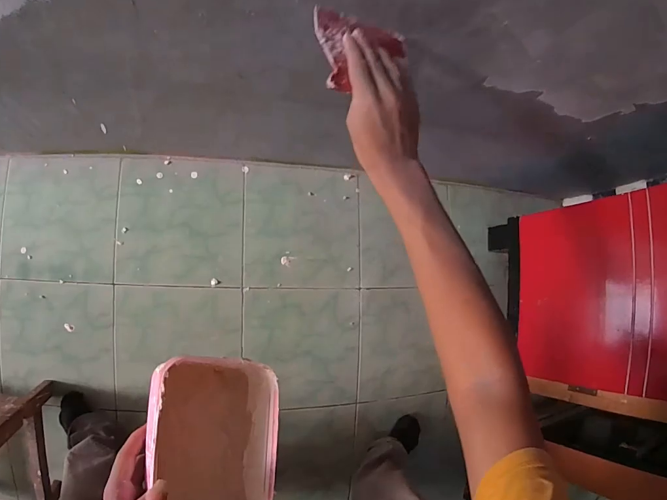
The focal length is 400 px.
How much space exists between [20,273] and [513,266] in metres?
1.256

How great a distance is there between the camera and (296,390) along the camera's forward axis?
937 millimetres

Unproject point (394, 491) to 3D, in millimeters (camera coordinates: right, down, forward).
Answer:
(139, 468, 684)

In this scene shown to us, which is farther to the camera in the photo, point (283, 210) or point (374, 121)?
point (283, 210)

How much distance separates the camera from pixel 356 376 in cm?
98.9

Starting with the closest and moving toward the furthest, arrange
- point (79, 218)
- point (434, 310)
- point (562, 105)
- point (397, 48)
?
1. point (434, 310)
2. point (397, 48)
3. point (562, 105)
4. point (79, 218)

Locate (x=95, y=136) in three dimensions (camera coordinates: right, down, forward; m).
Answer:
(-0.487, -0.242, 0.711)

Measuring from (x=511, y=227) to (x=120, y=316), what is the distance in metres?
1.033

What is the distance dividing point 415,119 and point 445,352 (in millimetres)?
245

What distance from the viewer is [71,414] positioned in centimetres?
70.5

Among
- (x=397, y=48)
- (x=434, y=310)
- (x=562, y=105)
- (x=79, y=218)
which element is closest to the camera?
(x=434, y=310)

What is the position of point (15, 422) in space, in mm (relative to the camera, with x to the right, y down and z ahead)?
(-552, 322, 505)

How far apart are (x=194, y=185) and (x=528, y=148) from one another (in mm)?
816

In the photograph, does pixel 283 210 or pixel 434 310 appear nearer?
pixel 434 310

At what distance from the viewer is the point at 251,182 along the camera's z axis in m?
0.936

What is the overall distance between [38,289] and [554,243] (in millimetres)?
1226

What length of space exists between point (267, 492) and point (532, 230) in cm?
92.0

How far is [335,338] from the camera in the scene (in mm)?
980

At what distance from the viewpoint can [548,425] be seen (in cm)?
103.9

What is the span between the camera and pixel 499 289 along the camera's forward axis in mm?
1193

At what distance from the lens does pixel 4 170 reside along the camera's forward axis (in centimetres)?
70.3

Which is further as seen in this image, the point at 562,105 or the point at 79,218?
the point at 79,218

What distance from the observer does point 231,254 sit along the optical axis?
2.948 ft
